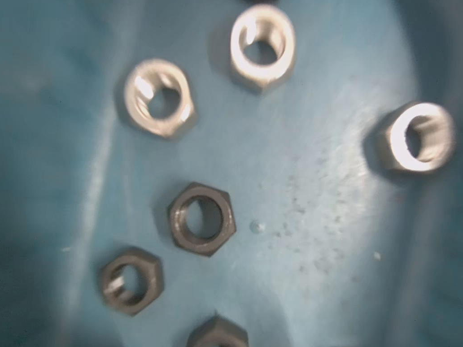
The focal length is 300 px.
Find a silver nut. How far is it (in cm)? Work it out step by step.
Location: (262, 24)
Edges: (230, 47), (295, 47)
Size in the image = 295 - 230 = 65 px
Actual size ~ 2.3 cm
Depth = focal length * actual size / size in the image = 300 * 2.3 / 65 = 10.6 cm
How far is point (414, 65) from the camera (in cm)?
12.3
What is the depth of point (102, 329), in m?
0.121
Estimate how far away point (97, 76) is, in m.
0.111
